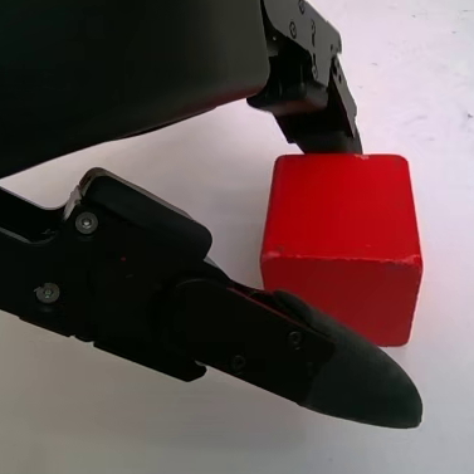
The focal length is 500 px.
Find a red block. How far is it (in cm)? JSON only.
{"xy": [342, 250], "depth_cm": 13.6}
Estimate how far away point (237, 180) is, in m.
0.230
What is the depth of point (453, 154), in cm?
22.5
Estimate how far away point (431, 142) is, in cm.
23.1
